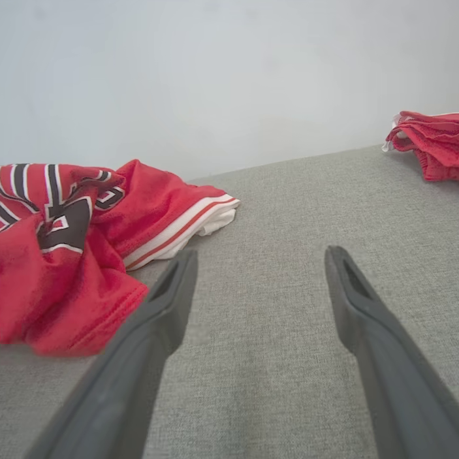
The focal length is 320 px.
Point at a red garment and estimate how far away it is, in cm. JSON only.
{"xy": [24, 239], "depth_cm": 17.5}
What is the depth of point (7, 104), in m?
0.523
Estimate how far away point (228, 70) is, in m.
0.504
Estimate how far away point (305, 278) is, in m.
0.221
